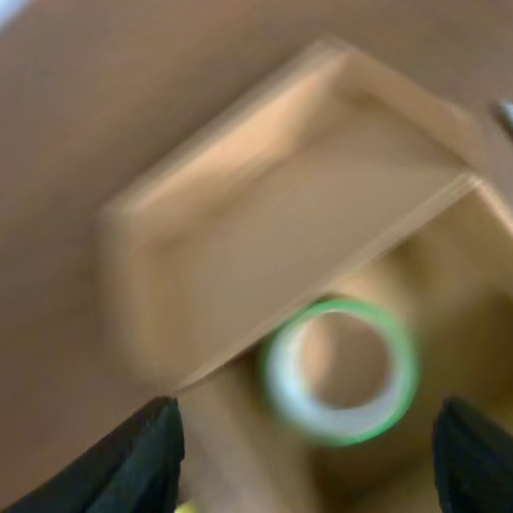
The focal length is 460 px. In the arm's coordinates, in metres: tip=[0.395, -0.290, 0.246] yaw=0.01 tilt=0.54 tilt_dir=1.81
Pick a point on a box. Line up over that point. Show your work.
Box: pixel (322, 198)
Going straight down, the gripper lands at: (361, 325)
Gap right in the image ≈ -0.021 m
Gap up in the image ≈ 0.081 m
Image right, in the arm's axes = (cos(yaw), sin(yaw)) = (cos(0.01), sin(0.01)) = (1.000, 0.010)
Image up, in the arm's axes = (-sin(yaw), cos(yaw)) = (-0.010, 1.000)
Move = gap right × image right + gap up × image up = -0.021 × (1.000, 0.010) + 0.081 × (-0.010, 1.000) = (-0.022, 0.081) m
New position = tip + move = (0.395, -0.290) + (-0.022, 0.081) = (0.373, -0.209) m
Length of the move = √((-0.022)² + 0.081²) = 0.084 m
Lined up before the move (within 0.02 m)? 0.084 ≥ 0.02, so no
